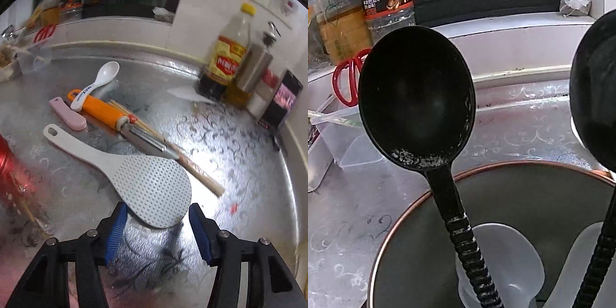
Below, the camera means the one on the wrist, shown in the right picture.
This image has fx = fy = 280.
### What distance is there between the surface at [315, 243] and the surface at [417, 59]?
~285 mm

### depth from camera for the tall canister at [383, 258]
~94 mm

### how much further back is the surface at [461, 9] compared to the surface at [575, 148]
~137 mm

